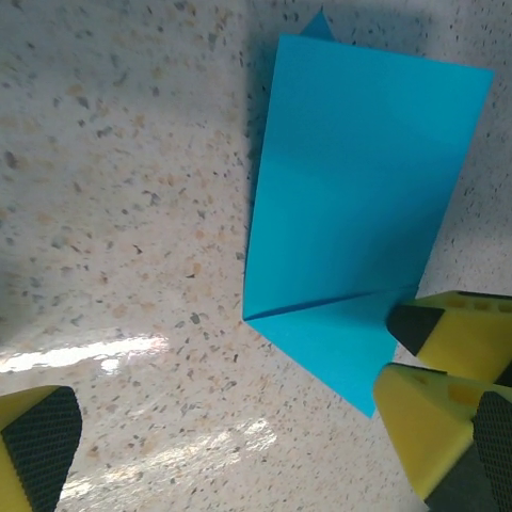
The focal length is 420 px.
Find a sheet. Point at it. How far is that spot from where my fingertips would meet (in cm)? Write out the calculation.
Where the fingertips would meet: at (276, 407), depth: about 9.3 cm
Sheet: at (362, 192), depth: about 16.0 cm
Ahead = object depth - fingertip depth = 16.0 - 9.3 = 6.7 cm
Right of the fingertips: about 3.4 cm
Down from the fingertips: about -5.8 cm
Total distance = sqrt(ahead^2 + right^2 + down^2) = sqrt(6.7^2 + 3.4^2 + (-5.8)^2) = 9.5 cm
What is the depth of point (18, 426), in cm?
7.3
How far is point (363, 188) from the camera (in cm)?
15.9
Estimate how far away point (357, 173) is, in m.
0.156
